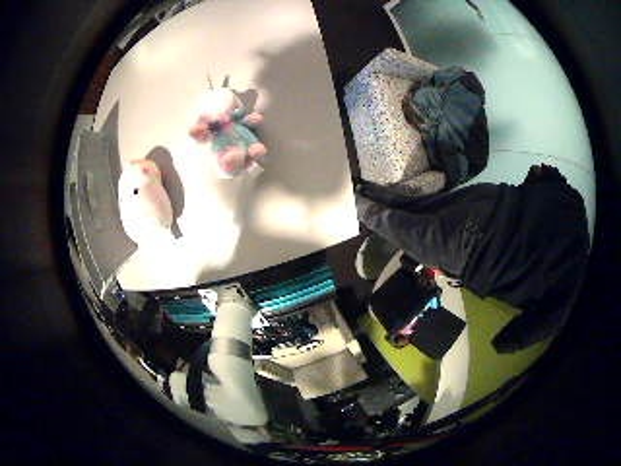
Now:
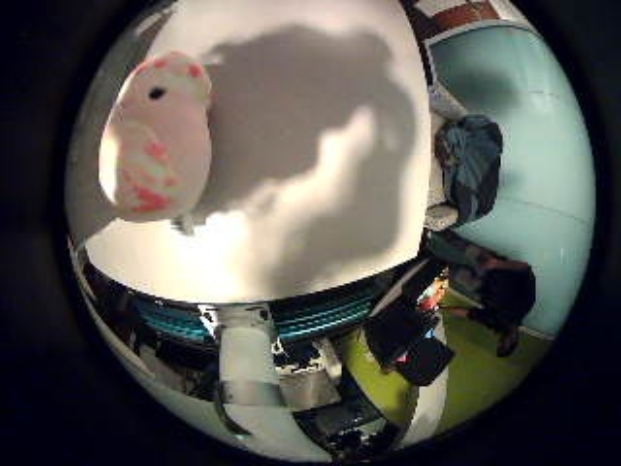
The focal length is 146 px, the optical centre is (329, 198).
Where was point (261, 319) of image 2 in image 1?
[238, 295]
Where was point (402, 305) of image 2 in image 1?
[402, 276]
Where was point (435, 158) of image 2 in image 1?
[408, 125]
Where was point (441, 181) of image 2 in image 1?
[422, 146]
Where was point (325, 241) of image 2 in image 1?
[250, 233]
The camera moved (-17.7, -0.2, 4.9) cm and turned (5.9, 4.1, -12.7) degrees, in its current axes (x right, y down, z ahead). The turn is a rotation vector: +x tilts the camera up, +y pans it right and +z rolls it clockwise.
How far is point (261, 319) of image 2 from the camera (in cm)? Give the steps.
Same point in image 1: (238, 295)
Lens distortion: too large to triangulate
Estimated depth ≈ 19.8 cm
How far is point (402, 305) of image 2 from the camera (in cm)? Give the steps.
Same point in image 1: (402, 276)
Lens distortion: too large to triangulate
Estimated depth ≈ 71.0 cm
